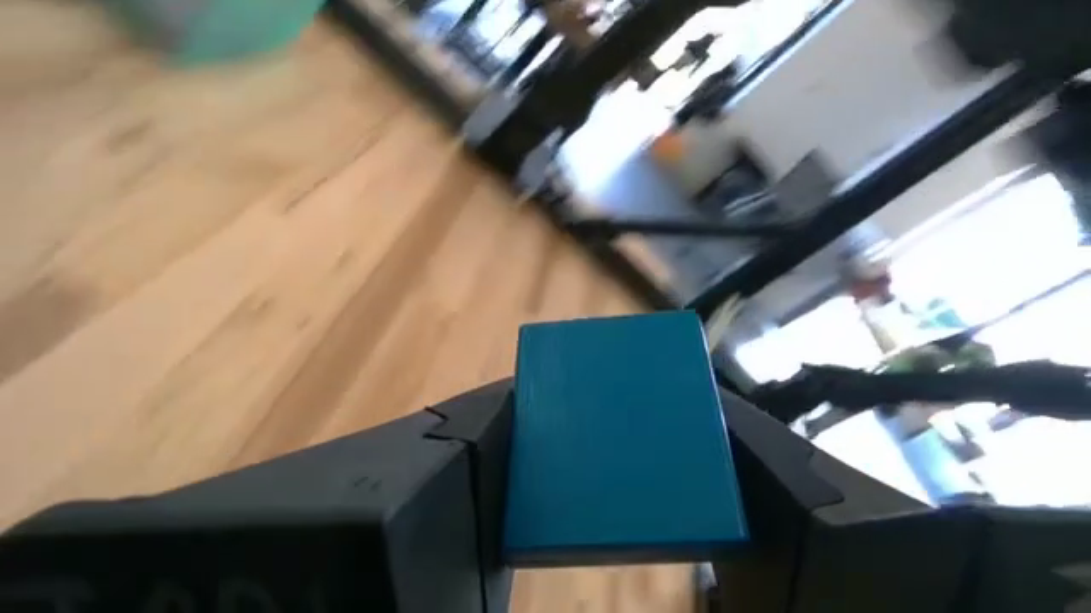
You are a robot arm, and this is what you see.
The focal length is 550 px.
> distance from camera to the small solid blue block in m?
about 0.08 meters
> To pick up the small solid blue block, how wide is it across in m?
about 0.03 meters
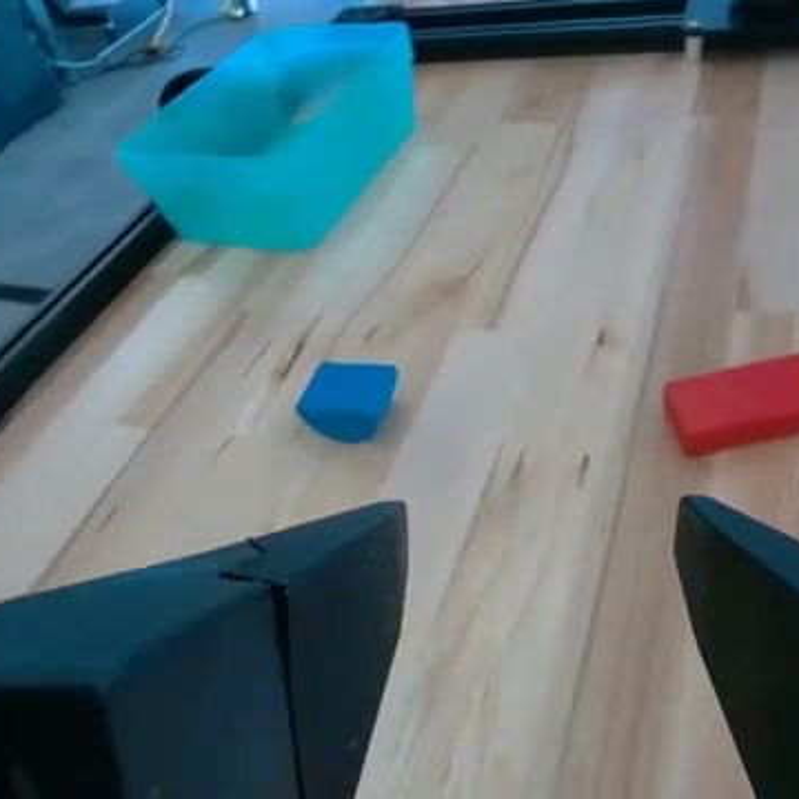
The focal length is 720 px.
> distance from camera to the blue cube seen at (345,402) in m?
about 0.31 meters
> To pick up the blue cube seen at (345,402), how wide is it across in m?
about 0.04 meters
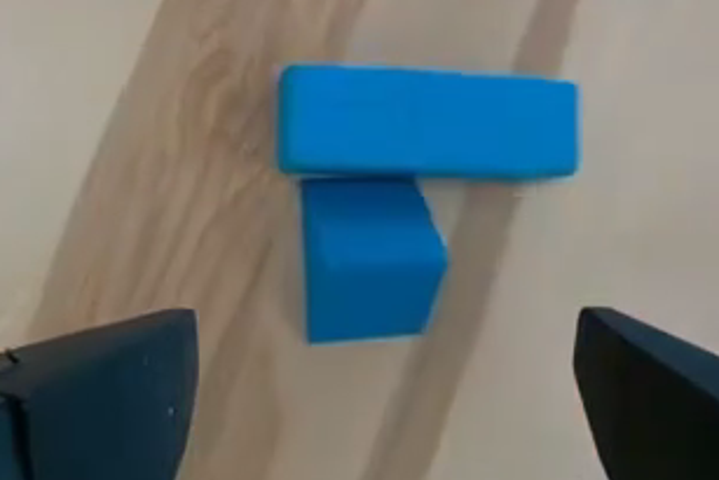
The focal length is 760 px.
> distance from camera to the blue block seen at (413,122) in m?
about 0.18 meters
